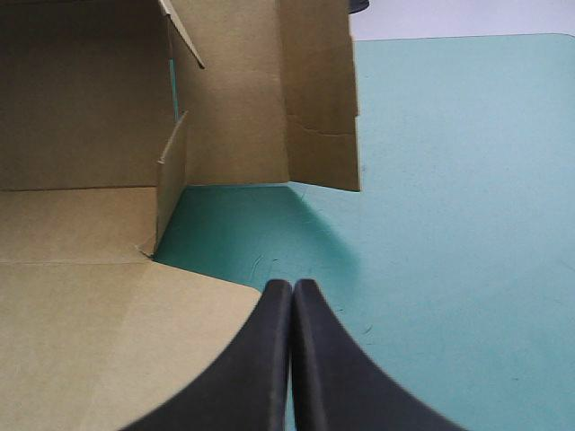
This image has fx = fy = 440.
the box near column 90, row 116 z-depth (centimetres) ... 41
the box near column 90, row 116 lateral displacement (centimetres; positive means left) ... +18
